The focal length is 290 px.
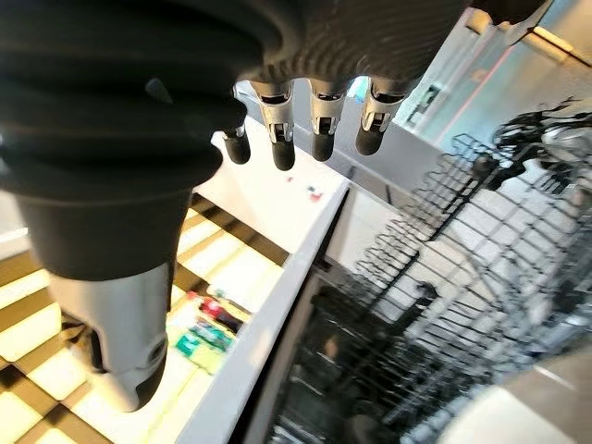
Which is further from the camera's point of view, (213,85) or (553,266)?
(553,266)

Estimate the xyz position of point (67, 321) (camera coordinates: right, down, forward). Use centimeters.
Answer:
(-4.7, 1.8, 6.3)

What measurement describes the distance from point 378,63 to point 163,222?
0.247 ft

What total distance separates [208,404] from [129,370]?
227 mm

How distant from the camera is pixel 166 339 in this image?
82 millimetres

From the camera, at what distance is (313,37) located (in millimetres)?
73

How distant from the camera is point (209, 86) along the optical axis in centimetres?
6.0

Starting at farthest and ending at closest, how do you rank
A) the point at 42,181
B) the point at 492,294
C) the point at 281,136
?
the point at 492,294 > the point at 281,136 > the point at 42,181

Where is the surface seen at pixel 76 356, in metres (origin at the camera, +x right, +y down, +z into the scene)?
(-0.047, 0.027, 0.067)

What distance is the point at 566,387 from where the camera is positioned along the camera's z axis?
123mm

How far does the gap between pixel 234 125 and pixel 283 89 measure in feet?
0.271

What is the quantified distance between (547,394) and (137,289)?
0.556ft

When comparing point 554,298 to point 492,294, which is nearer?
point 554,298

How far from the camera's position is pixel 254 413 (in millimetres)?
298

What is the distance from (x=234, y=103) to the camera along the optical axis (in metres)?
0.069

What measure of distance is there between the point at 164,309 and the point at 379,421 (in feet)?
1.502

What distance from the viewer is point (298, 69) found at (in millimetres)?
86

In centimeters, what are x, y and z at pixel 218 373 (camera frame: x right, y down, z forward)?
(-6.5, 13.6, 29.1)

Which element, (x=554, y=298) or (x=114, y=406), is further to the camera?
(x=554, y=298)

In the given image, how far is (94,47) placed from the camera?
4.3 centimetres

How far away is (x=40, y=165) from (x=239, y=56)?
0.042 metres

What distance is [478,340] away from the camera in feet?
1.296

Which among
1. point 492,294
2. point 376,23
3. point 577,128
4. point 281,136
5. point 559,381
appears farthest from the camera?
point 577,128
